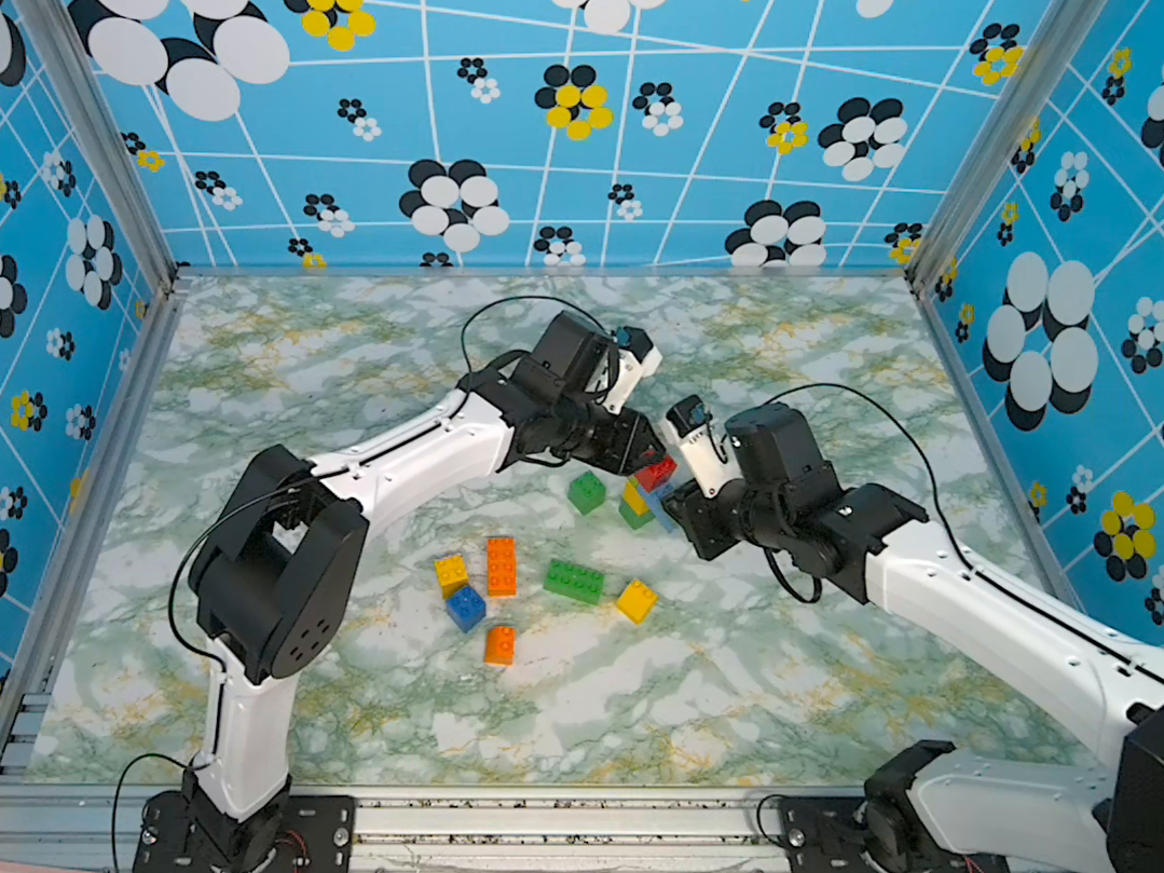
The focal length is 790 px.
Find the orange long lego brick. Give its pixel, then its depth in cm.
(502, 556), 92.3 cm
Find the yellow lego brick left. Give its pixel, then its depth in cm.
(451, 573), 88.8 cm
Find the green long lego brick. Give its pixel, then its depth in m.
(563, 578), 0.901 m
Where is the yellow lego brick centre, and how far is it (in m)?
(635, 602), 0.885 m
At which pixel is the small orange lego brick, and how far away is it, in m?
(501, 643), 0.849 m
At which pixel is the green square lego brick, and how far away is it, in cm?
(587, 492), 95.4 cm
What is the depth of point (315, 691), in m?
0.844
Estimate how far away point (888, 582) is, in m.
0.563
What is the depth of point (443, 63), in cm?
101.6
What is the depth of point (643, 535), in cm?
95.1
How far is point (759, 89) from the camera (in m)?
1.031
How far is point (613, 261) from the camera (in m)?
1.264
